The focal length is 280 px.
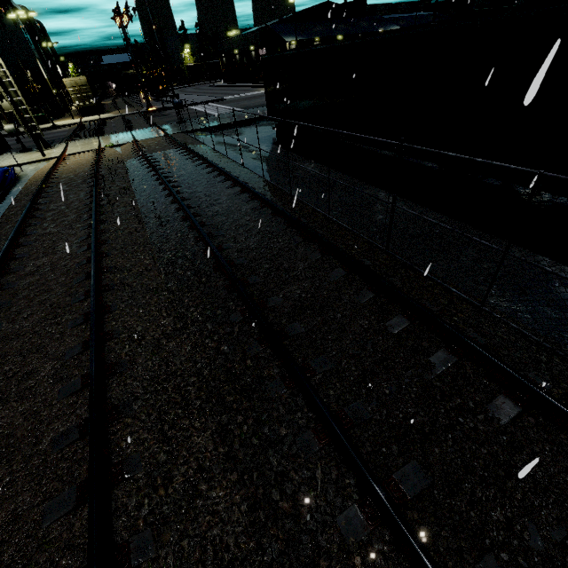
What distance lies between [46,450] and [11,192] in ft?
48.1

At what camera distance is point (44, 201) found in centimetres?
1049

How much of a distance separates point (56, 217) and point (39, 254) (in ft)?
8.52

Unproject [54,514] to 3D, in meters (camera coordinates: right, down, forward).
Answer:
(-2.24, 2.25, 2.77)

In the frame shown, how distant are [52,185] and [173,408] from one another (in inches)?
525

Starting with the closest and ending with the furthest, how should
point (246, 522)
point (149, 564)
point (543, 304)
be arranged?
point (149, 564) < point (246, 522) < point (543, 304)

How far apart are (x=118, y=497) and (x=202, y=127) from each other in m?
22.7

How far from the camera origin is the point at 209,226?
7.51 m

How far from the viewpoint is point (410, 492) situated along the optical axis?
8.58 feet

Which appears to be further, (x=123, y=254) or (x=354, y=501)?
(x=123, y=254)

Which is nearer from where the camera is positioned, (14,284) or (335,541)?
(335,541)

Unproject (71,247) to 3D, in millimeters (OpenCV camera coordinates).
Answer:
(-5526, -957, 7383)

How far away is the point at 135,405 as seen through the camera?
362 centimetres

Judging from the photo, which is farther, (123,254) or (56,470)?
(123,254)

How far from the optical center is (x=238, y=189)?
374 inches

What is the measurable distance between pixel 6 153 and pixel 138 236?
21.6 metres

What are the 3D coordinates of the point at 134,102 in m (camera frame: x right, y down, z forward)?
(-28.20, -34.23, 53.56)

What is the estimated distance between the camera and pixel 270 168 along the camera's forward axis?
455 inches

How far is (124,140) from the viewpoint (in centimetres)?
1952

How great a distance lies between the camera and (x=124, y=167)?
14.0 m

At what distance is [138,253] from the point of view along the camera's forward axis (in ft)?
22.6

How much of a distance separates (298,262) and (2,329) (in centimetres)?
552

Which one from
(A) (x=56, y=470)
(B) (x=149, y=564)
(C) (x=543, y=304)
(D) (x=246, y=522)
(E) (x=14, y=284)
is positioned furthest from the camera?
(E) (x=14, y=284)
